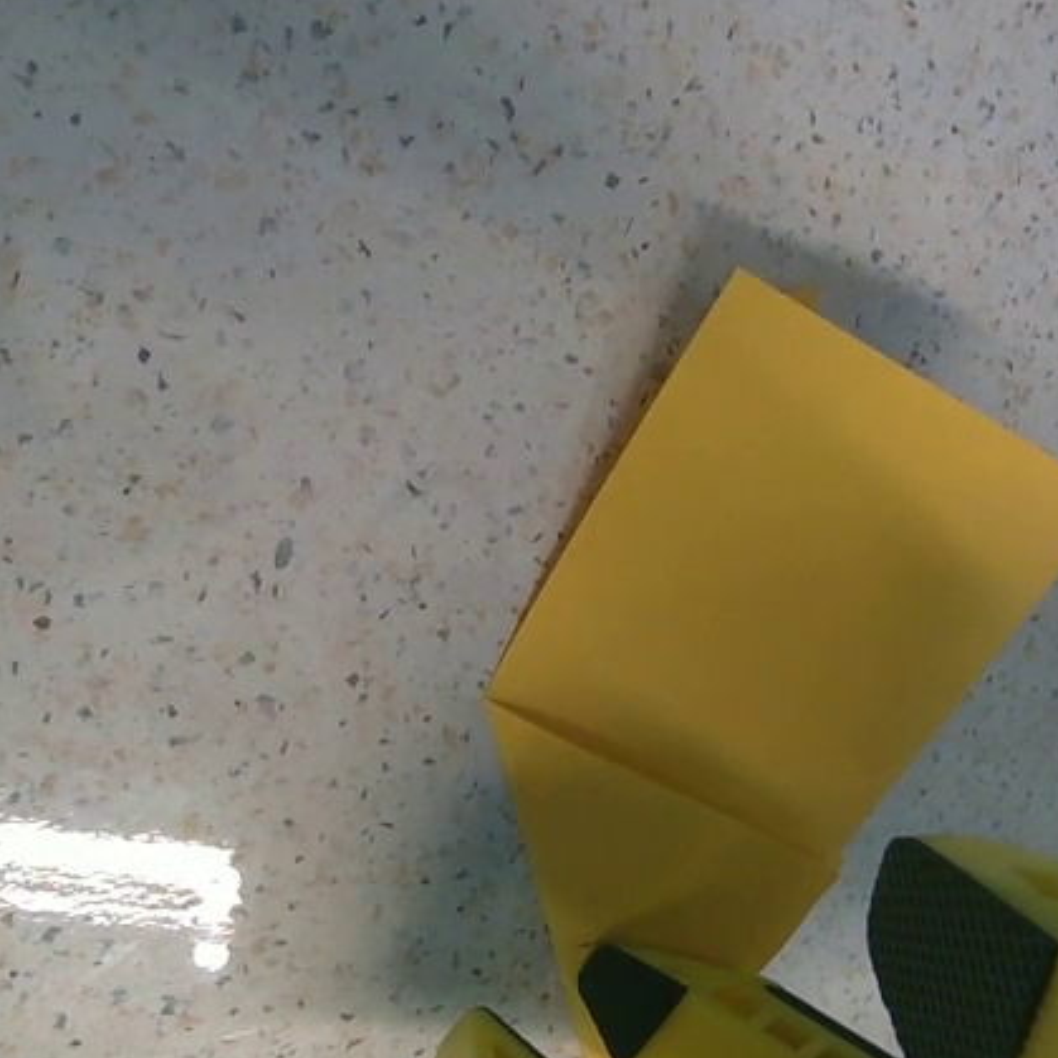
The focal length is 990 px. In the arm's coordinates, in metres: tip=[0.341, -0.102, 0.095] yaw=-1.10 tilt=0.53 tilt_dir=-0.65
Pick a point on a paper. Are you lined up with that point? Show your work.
Paper: pixel (814, 544)
Where the gripper would land: (178, 610)
Offset right in the image ≈ 0.126 m
Offset up in the image ≈ 0.001 m
Image right, in the arm's axes = (cos(yaw), sin(yaw)) = (cos(-1.10), sin(-1.10)) = (0.454, -0.891)
Image up, in the arm's axes = (-sin(yaw), cos(yaw)) = (0.891, 0.454)
Move = offset right × image right + offset up × image up = 0.126 × (0.454, -0.891) + 0.001 × (0.891, 0.454) = (0.058, -0.112) m
Target = tip + move = (0.341, -0.102) + (0.058, -0.112) = (0.399, -0.214) m
Length of the move = √(0.058² + (-0.112)²) = 0.126 m
Lined up (within 0.02 m)? 0.126 ≥ 0.02, so no
